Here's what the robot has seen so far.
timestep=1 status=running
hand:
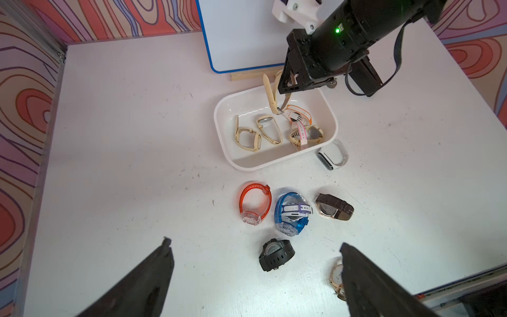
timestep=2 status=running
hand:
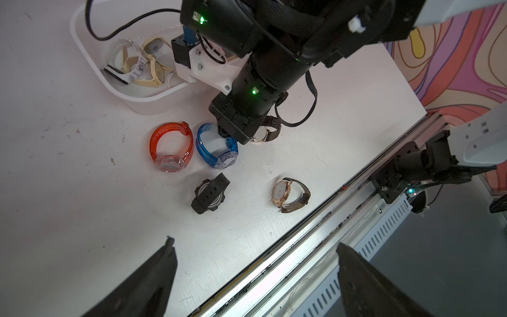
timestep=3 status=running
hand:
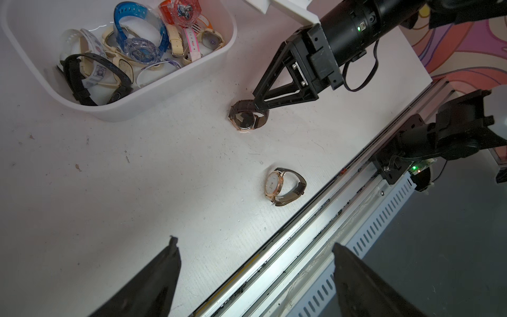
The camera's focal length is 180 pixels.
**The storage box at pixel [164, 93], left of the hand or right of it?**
left

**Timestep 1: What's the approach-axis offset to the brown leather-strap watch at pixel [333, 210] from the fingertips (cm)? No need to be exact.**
21

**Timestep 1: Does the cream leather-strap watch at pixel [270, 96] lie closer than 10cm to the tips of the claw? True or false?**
false

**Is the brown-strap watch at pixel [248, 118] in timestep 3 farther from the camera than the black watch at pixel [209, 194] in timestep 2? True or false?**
true

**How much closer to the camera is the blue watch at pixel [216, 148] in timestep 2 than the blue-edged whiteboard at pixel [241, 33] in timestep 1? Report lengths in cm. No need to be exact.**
5

